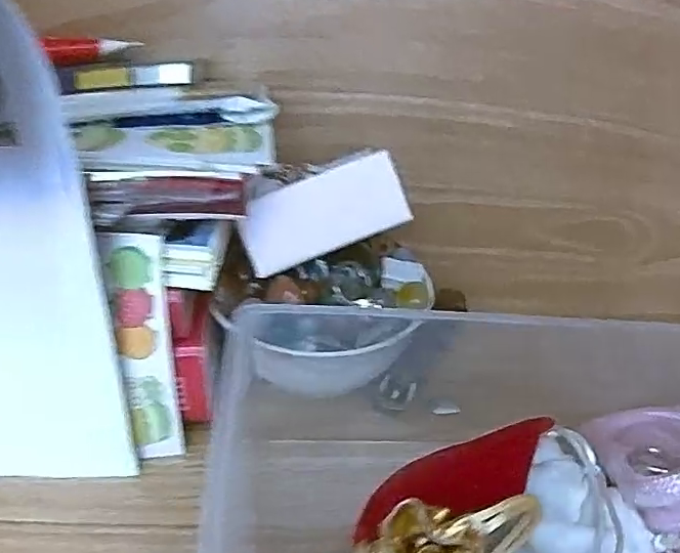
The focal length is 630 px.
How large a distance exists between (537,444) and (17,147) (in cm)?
19.4

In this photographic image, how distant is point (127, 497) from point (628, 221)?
322 millimetres

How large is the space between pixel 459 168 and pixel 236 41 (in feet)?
0.450

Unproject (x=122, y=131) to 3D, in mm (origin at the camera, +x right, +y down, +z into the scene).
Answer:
(-83, -57, 227)

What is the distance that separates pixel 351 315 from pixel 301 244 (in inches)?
1.65

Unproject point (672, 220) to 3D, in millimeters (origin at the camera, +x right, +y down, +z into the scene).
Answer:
(210, -44, 365)

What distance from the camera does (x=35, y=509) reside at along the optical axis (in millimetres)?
241

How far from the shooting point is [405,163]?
33.6cm

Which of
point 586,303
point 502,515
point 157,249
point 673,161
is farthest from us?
point 586,303

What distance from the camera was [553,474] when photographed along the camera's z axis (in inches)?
7.77

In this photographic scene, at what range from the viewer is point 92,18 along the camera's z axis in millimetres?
279

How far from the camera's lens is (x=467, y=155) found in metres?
0.336

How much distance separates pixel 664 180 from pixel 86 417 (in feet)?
1.126

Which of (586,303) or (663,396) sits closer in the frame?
(663,396)

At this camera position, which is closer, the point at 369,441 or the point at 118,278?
the point at 118,278

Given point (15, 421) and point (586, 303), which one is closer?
point (15, 421)

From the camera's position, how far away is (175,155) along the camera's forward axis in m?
0.217

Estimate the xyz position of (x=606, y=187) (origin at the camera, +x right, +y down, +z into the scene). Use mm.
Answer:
(156, -58, 351)

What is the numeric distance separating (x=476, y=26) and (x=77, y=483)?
0.951ft

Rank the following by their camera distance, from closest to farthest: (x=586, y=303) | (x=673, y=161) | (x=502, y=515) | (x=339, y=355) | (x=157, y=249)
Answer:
(x=502, y=515), (x=157, y=249), (x=339, y=355), (x=673, y=161), (x=586, y=303)

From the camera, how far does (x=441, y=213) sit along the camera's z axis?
1.156ft

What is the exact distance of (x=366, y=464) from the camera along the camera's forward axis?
0.276 metres

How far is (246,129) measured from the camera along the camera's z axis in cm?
24.3
